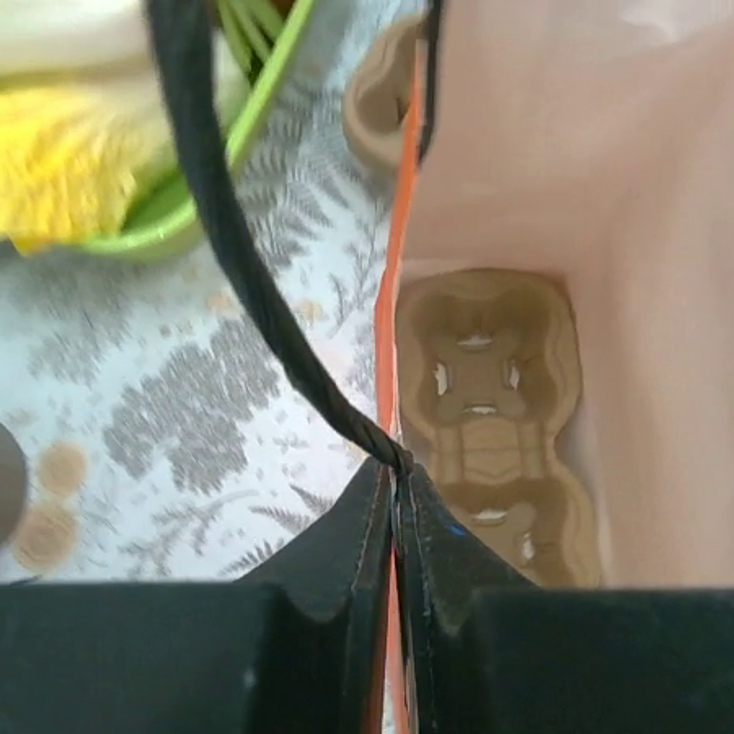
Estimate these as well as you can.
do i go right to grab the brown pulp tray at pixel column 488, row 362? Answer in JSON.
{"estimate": true}
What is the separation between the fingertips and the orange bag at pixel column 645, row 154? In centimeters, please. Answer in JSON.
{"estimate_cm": 20.5}
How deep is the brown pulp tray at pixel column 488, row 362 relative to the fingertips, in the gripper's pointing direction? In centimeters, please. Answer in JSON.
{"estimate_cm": 17.0}
